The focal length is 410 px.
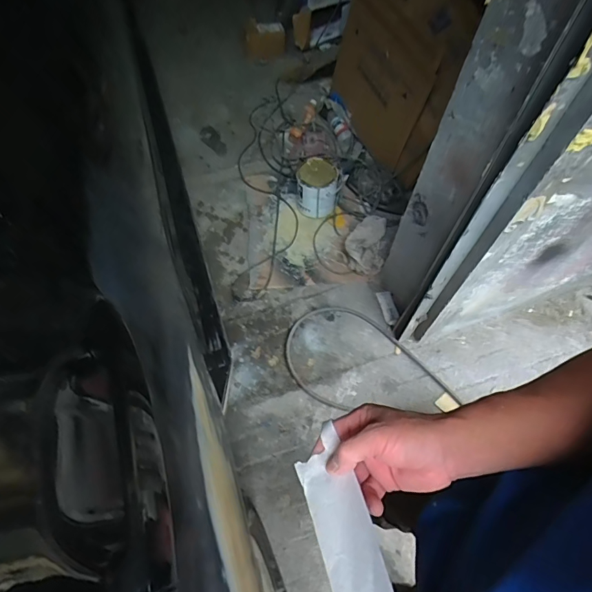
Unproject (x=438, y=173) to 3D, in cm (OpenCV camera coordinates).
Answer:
(33.4, -28.5, 94.9)

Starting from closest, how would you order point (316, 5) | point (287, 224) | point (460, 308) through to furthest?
point (460, 308), point (287, 224), point (316, 5)

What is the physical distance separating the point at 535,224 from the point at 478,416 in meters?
0.674

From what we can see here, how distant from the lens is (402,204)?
4.990 ft

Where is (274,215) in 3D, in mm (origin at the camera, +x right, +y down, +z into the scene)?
(-81, -301, 1523)

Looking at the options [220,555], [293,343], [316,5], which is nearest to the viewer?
[220,555]

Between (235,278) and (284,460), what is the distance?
0.613 meters

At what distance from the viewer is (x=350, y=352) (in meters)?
1.328

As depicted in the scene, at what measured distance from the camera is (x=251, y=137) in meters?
1.712

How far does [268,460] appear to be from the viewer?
1.175 meters

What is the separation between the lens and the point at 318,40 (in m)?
2.015

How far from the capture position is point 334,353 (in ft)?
4.325

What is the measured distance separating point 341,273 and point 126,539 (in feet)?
4.159

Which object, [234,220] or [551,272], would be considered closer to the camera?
[551,272]

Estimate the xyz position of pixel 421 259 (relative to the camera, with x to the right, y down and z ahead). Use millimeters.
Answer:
(364, -105, 1179)

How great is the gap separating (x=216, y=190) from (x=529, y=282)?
44.99 inches

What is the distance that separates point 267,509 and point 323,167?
1.109 meters

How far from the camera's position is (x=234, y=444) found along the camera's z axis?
46.90 inches

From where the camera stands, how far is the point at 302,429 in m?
1.217

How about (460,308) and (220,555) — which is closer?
(220,555)

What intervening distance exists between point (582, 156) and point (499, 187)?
13.6 cm

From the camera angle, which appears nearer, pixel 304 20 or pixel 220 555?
pixel 220 555

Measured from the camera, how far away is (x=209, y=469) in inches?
13.83
